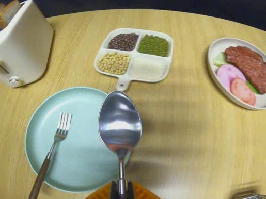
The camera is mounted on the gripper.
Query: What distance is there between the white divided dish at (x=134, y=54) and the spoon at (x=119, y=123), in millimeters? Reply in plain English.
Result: Around 248 mm.
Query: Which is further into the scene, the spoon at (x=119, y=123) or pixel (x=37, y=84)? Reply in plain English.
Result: The more distant is pixel (x=37, y=84).
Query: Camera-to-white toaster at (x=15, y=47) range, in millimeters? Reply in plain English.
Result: I'd estimate 256 mm.
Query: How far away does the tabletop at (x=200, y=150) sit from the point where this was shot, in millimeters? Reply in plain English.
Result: About 269 mm.
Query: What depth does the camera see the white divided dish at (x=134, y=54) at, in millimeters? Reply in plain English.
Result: Somewhere near 358 mm.
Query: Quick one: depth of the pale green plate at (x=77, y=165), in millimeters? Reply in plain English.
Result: I'd say 265 mm.
